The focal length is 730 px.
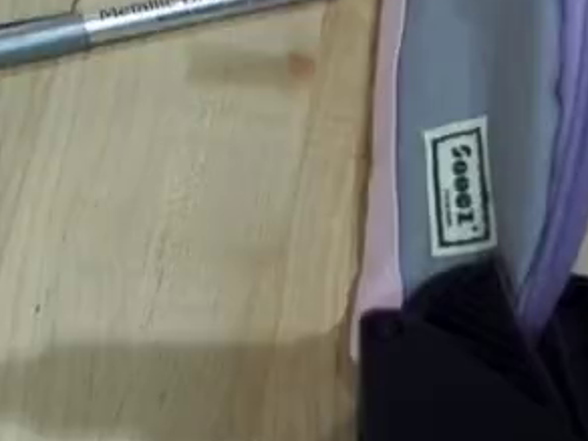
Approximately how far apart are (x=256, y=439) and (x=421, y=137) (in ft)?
0.368

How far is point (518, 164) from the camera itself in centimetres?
18.5

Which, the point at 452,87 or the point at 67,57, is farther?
the point at 67,57

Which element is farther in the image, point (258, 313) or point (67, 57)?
point (67, 57)

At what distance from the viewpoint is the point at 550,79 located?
18.2cm

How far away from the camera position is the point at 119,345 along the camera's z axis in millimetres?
246

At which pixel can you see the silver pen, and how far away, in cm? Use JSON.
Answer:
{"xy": [148, 15], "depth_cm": 27.4}

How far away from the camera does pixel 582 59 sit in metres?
0.179

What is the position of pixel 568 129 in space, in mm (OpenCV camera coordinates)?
(68, -22, 177)

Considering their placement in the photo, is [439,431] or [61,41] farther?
[61,41]

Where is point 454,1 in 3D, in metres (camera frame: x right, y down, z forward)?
(0.046, -0.063, 0.210)

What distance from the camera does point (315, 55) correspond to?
0.282 meters

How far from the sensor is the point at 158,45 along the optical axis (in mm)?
277

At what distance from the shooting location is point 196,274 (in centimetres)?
25.5

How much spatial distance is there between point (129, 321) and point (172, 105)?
0.260ft

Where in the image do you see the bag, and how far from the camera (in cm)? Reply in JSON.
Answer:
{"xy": [454, 186], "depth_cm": 19.9}

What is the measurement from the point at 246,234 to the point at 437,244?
82 millimetres

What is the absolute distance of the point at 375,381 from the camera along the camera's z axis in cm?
14.6
